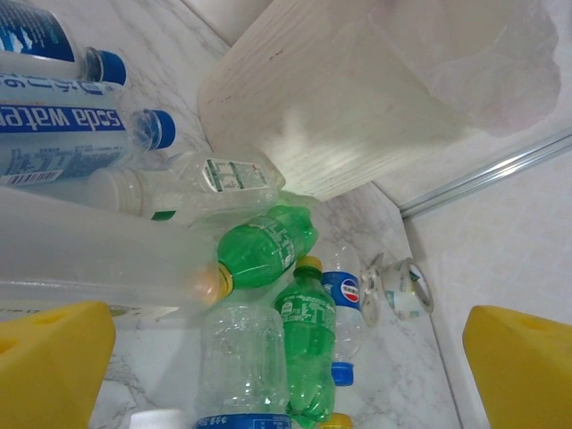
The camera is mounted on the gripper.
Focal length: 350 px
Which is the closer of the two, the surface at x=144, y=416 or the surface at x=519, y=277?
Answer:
surface at x=144, y=416
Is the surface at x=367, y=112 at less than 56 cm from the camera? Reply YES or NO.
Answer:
YES.
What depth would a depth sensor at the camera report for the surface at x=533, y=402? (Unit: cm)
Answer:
7.0
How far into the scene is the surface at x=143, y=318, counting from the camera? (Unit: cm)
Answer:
24.6
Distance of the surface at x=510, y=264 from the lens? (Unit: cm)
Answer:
71.5
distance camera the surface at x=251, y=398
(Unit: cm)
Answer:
22.8
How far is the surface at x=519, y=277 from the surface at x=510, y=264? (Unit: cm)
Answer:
3.2
